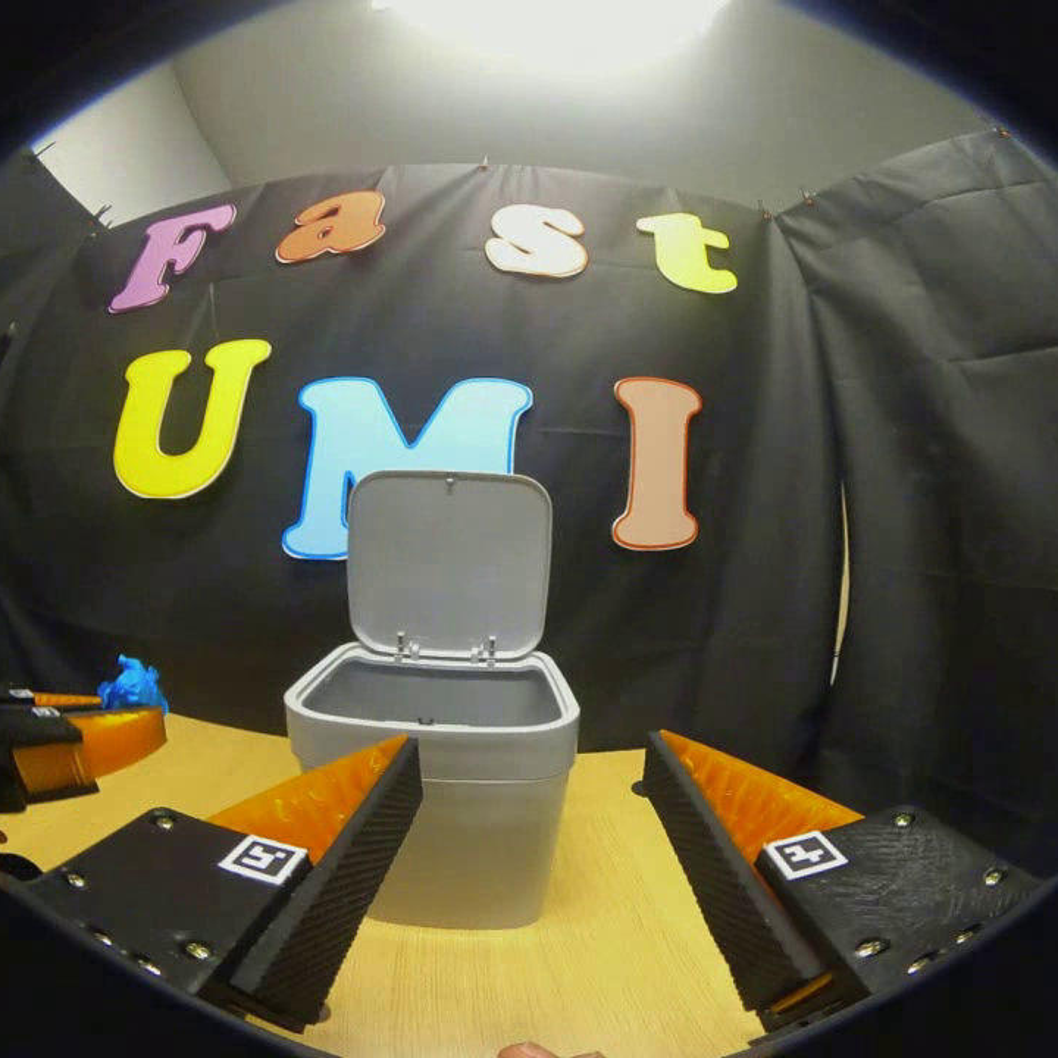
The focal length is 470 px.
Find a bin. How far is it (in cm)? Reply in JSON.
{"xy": [438, 794], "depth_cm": 24.7}
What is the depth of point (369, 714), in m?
0.424
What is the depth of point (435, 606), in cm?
43.6
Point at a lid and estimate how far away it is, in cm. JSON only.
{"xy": [448, 563], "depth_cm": 42.9}
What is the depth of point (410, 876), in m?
0.256
